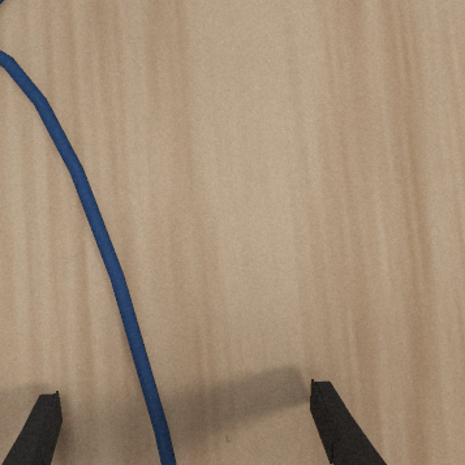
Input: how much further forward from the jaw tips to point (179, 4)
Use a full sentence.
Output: Projected onto the approach axis, the distance from the fingertips to point (179, 4) comes to 5.5 centimetres.
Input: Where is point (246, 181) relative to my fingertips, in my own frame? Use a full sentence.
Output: The TCP reaches point (246, 181) after a tool-frame translation of 1.8 centimetres right, 5.2 centimetres up and 3.1 centimetres forward.
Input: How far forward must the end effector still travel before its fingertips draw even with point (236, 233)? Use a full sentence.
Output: In the pointing direction, the distance still to close between the jaws and point (236, 233) is 2.5 centimetres.
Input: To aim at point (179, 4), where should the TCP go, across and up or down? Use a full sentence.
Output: The end effector points straight at point (179, 4) after shifting 0.1 centimetres left and 10.0 centimetres up.
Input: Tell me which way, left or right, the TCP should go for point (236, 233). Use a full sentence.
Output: For alignment with point (236, 233), the direction of travel is right.
